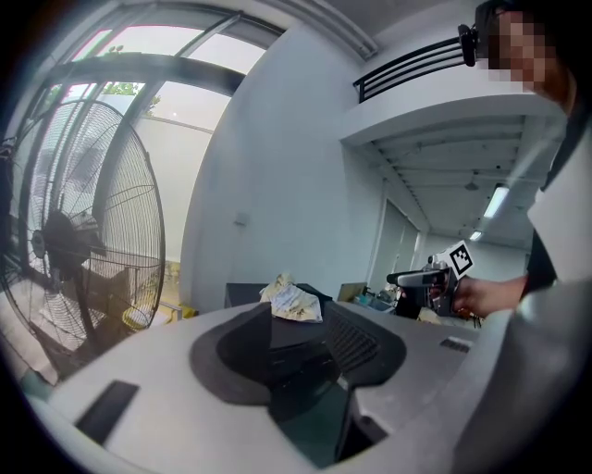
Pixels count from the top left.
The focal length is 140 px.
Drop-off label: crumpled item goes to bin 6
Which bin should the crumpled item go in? The crumpled item should go in bin 6.
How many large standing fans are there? Just one
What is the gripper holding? The gripper doesn't appear to be holding anything.
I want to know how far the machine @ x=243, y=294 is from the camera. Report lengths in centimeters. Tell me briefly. 66.6 cm.
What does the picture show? A fisheye view from a gripper shows a crumpled item on a table, a large fan by tall windows, and a person on the right holding a black device with a square marker.
